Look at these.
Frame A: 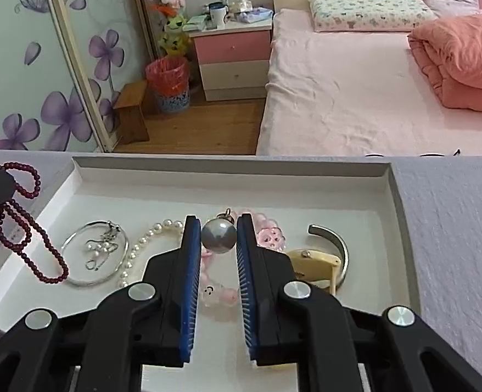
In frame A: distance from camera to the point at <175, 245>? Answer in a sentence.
It's about 27.9 centimetres away.

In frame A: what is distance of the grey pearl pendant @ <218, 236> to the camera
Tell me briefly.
12.6 centimetres, roughly.

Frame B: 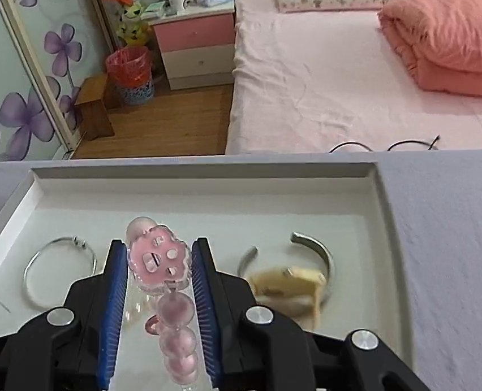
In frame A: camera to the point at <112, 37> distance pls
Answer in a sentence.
It's 164.7 centimetres away.

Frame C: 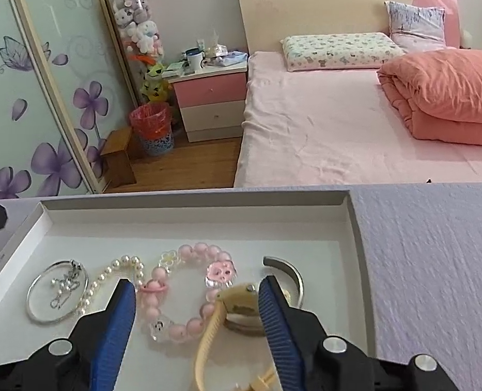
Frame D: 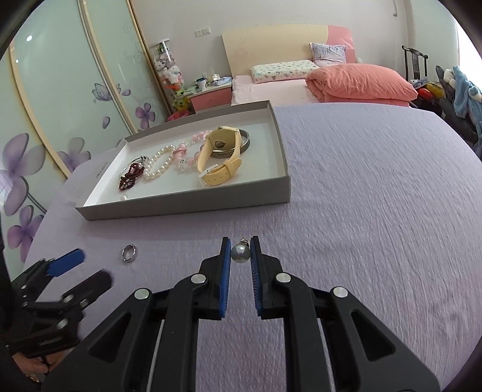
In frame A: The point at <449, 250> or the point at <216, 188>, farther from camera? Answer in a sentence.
That would be the point at <216, 188>.

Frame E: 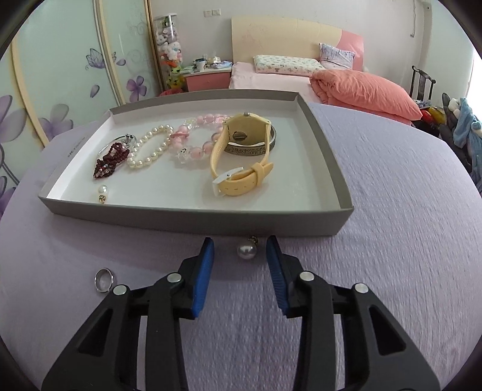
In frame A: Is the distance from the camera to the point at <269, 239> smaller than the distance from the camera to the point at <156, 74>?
Yes.

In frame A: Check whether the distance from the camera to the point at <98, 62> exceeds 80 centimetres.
Yes.

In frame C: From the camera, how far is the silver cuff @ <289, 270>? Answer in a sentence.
I'd say 23.1 centimetres.

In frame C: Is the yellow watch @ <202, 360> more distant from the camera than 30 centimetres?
No.

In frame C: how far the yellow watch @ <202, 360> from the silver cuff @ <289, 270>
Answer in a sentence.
The distance is about 9.4 centimetres.

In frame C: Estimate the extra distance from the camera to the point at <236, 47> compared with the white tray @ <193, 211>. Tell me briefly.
Looks like 164.2 centimetres.

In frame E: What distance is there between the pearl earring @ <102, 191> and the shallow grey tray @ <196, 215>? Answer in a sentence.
My estimate is 13.7 centimetres.

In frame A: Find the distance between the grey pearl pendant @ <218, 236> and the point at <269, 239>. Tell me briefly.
Straight line: 13.4 centimetres.

